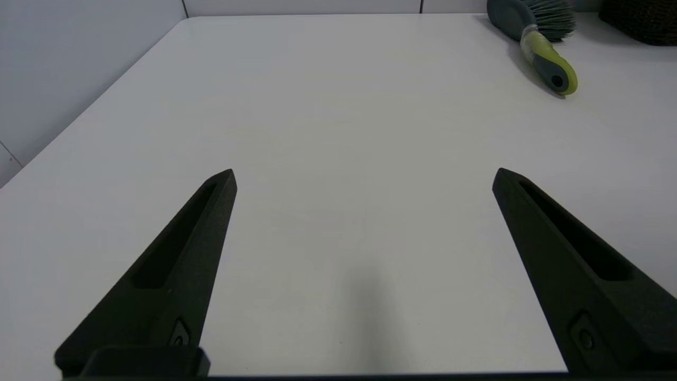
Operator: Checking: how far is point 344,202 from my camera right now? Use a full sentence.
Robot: The depth at point 344,202 is 25.4cm.
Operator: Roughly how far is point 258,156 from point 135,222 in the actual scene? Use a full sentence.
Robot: The distance separating point 258,156 and point 135,222 is roughly 10.7cm.
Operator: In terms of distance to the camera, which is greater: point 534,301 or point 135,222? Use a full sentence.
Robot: For point 534,301 versus point 135,222, the deeper object is point 135,222.
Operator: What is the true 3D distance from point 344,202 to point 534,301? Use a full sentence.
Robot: The actual distance between point 344,202 and point 534,301 is close to 13.6cm.
